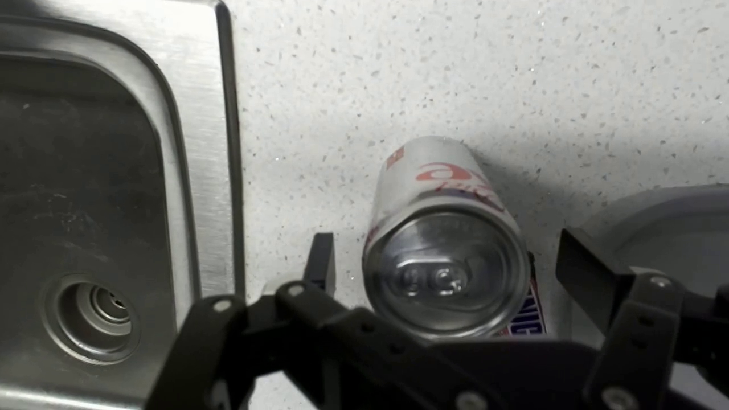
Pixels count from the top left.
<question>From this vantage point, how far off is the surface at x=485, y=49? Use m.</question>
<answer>Approx. 0.208 m.</answer>
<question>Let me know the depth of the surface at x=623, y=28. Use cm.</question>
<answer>Approx. 19.9 cm.</answer>
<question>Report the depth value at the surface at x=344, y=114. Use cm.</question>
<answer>Approx. 22.6 cm.</answer>
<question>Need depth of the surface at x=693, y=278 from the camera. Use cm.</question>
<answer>Approx. 23.6 cm.</answer>
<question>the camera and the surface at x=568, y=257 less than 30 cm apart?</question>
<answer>Yes.</answer>
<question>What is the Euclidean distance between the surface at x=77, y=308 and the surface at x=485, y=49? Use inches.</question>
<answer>Approx. 20.7 in.</answer>
